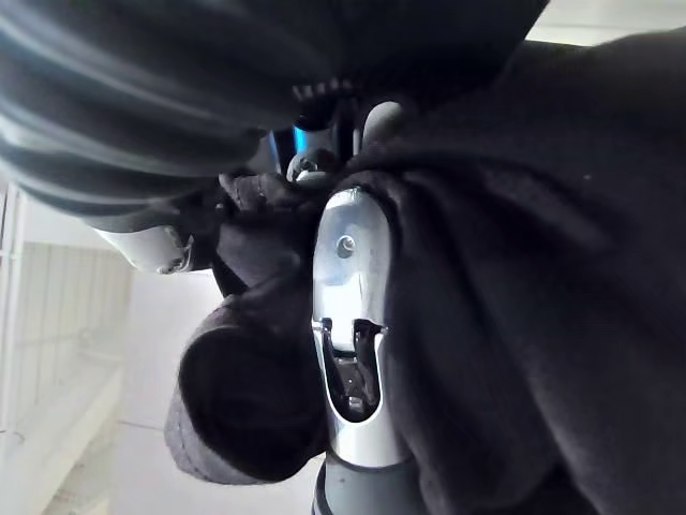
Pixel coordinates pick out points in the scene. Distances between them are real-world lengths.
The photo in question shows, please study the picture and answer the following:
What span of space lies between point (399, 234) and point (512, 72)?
0.038 m

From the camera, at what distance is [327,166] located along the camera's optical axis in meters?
0.101

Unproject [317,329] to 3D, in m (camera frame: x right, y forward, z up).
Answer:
(-0.003, 0.067, -0.013)

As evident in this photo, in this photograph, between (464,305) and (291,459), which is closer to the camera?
(464,305)

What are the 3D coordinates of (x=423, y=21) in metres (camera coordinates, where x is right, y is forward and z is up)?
(0.015, 0.054, 0.041)

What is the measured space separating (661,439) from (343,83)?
0.075 metres

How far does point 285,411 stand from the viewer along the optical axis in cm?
7.9

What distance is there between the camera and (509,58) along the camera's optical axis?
0.065m

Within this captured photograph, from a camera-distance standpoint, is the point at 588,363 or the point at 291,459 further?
the point at 291,459

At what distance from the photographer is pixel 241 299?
75mm

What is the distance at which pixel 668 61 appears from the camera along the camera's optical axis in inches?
1.87

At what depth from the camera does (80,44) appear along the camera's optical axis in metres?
0.042

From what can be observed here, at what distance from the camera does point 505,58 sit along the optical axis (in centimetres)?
6.4

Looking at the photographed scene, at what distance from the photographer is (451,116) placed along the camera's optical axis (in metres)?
0.061

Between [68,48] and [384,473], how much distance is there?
0.277 ft

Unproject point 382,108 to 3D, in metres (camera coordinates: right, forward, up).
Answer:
(0.011, 0.072, 0.035)

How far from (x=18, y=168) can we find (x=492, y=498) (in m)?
0.135

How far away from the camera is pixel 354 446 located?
6.3 cm

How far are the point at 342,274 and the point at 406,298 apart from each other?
0.013 meters

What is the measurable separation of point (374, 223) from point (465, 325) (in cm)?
2.4
